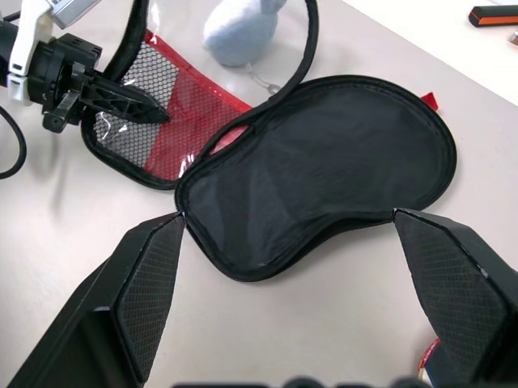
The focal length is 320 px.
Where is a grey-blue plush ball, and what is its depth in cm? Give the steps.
Pixel: (238, 27)
Opposite edges: (203, 33), (273, 33)
Size in pixels = 273 − 203 = 70 px
Actual size ≈ 7.6 cm
Depth = focal length × actual size / size in pixels = 320 × 7.6 / 70 = 34.7 cm
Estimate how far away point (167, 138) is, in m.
0.295
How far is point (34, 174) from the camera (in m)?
0.293
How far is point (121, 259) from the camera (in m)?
0.069
